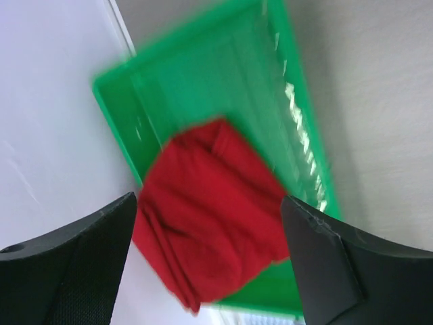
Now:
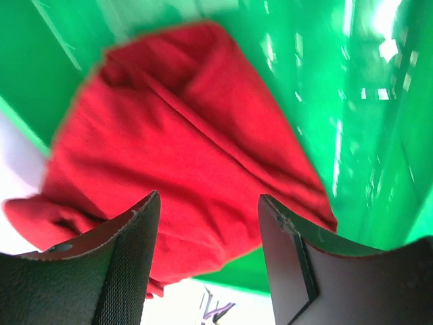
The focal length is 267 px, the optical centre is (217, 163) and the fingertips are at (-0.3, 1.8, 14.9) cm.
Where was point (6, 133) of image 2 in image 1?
[122, 173]
